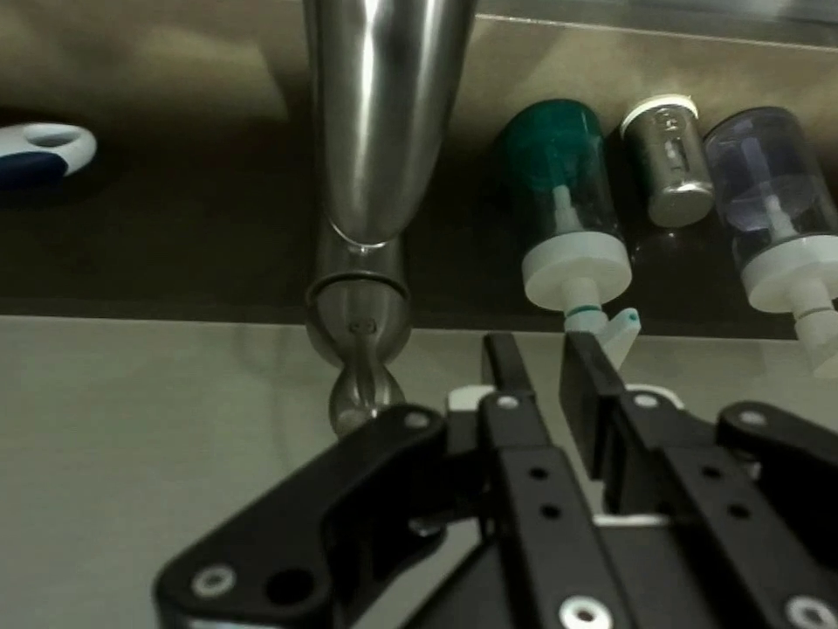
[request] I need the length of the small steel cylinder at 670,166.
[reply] 8.1cm
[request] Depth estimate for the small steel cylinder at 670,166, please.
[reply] 36.7cm
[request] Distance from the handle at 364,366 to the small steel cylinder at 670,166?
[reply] 22.1cm
